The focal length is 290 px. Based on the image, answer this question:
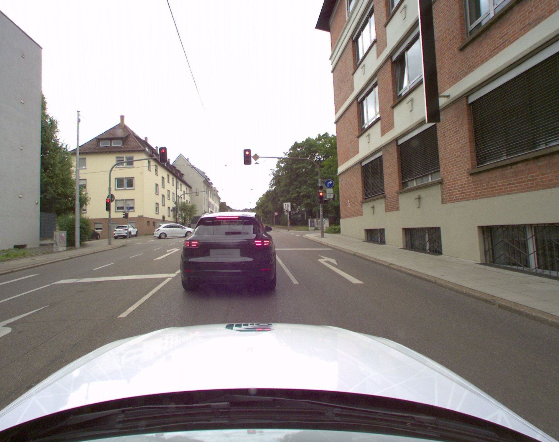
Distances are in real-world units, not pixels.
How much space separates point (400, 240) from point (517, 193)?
5.51 m

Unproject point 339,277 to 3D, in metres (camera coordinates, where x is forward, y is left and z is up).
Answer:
(7.46, -1.43, -1.40)

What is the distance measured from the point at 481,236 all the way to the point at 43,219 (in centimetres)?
2247

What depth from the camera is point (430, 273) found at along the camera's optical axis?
7.46m

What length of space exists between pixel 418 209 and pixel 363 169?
5811 millimetres

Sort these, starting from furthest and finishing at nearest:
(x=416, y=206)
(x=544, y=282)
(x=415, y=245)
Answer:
(x=415, y=245), (x=416, y=206), (x=544, y=282)

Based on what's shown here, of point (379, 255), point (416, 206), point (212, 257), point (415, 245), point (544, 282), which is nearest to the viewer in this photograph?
point (212, 257)

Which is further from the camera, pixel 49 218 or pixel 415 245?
pixel 49 218

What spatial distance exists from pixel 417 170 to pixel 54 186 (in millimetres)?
21186

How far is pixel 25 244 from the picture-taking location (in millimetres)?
14933

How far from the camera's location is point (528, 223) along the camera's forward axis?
7.55 m

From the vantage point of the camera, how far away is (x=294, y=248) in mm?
14297

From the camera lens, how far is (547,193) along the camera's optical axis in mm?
6901

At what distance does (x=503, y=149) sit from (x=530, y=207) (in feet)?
5.56

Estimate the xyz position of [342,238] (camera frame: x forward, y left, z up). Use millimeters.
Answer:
(18011, -3648, -1042)

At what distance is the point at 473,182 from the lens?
890 cm

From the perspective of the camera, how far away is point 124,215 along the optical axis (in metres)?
35.3

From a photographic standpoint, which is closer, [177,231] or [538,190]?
[538,190]

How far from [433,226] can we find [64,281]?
11723mm

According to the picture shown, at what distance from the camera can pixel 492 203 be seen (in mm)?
8258

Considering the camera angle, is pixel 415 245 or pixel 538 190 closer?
pixel 538 190

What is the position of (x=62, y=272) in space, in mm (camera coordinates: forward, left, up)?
(8680, 7222, -1676)

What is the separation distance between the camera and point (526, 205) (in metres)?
7.36
